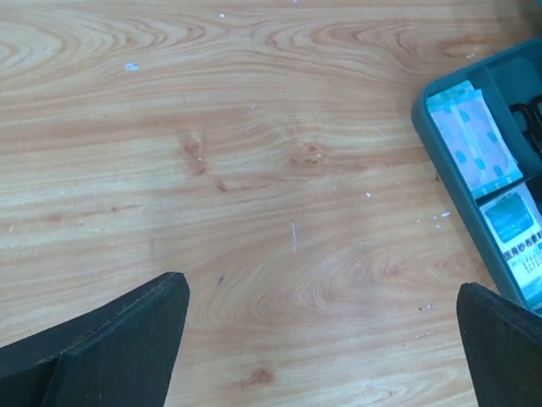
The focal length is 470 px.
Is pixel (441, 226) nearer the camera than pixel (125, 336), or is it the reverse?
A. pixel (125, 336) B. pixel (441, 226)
A
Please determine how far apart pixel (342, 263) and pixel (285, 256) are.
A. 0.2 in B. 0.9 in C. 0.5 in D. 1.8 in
D
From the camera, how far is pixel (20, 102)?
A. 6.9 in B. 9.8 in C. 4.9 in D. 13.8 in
D
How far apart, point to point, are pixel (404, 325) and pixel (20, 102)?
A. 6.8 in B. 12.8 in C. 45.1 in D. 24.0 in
B
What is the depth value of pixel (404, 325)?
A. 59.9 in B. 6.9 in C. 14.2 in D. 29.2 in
C
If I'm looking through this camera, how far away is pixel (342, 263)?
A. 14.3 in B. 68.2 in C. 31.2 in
A
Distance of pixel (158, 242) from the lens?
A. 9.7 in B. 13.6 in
B
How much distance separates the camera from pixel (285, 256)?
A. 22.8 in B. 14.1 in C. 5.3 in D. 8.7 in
B
